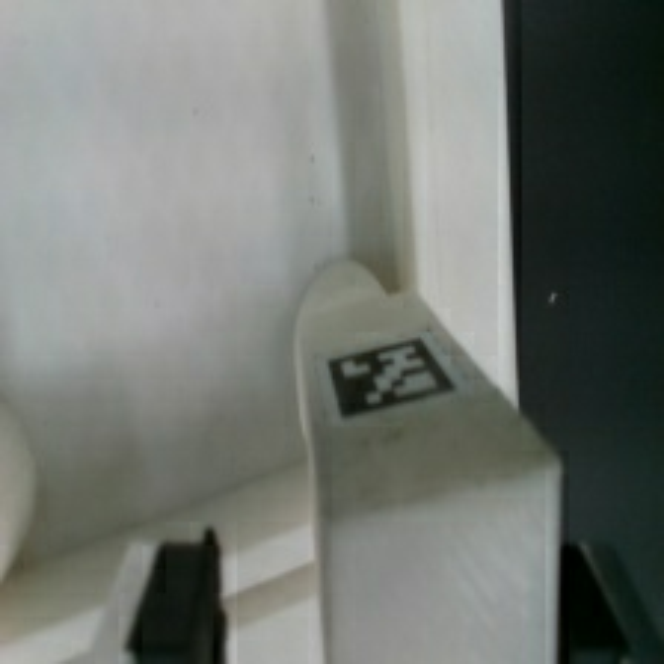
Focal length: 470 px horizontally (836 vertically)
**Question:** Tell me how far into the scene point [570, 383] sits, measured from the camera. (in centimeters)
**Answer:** I'd estimate 17.2 cm.

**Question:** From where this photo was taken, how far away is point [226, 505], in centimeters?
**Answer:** About 15.0 cm from the camera.

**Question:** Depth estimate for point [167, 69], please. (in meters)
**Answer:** Approximately 0.138 m.

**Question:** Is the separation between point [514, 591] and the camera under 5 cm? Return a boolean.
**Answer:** False

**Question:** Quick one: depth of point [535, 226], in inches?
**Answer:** Depth: 6.4 in.

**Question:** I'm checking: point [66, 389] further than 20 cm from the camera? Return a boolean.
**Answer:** False

